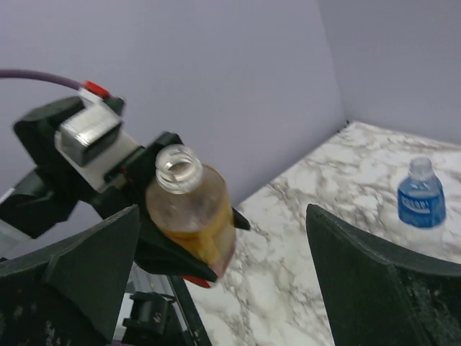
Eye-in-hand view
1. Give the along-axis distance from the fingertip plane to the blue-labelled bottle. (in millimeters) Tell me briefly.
I'd say 155 millimeters.
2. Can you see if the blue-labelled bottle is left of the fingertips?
No
